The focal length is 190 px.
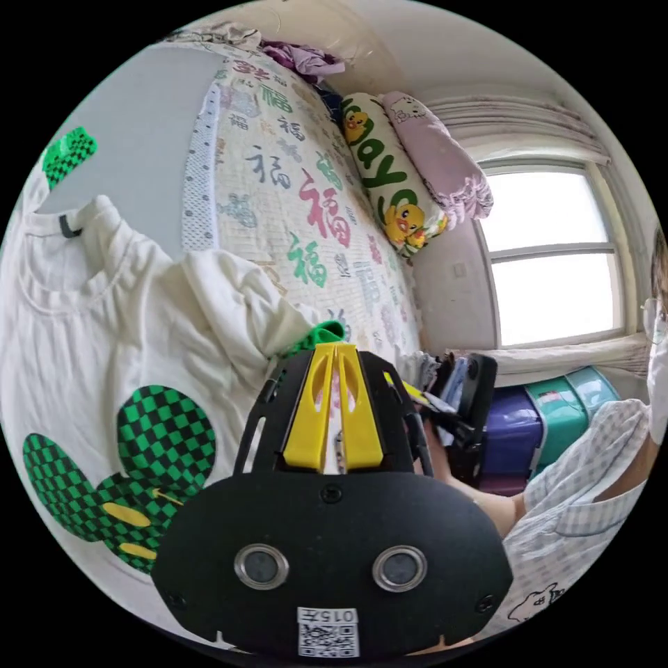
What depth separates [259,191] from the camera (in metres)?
0.266

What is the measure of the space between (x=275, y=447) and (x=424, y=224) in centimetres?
91.6

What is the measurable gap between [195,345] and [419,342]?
1.197 metres

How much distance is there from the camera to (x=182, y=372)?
15.8 cm

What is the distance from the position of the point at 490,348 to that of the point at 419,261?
0.792 metres

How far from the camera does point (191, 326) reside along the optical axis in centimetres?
17.0

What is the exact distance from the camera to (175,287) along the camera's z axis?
0.152m

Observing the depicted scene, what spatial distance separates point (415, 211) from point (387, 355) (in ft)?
1.991

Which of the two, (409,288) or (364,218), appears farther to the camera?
(409,288)

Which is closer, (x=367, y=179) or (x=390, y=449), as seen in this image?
(x=390, y=449)

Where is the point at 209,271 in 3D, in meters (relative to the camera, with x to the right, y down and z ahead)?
(-0.130, -0.070, 0.166)

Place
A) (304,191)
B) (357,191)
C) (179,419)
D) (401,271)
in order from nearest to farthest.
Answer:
(179,419) → (304,191) → (357,191) → (401,271)

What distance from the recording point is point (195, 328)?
6.80 inches

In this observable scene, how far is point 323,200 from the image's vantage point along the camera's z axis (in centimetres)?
43.0

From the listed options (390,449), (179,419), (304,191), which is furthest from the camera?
(304,191)

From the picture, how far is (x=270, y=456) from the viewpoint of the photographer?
0.060 meters

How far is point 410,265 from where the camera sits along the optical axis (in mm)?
1221

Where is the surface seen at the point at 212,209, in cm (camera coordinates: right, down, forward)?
(-17.0, -18.0, 19.7)

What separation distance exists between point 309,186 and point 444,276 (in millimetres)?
1139

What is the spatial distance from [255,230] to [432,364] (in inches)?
27.00

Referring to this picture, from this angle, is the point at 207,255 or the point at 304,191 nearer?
the point at 207,255

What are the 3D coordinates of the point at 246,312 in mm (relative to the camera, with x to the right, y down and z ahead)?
(-102, -32, 204)

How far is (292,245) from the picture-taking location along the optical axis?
32.3 centimetres
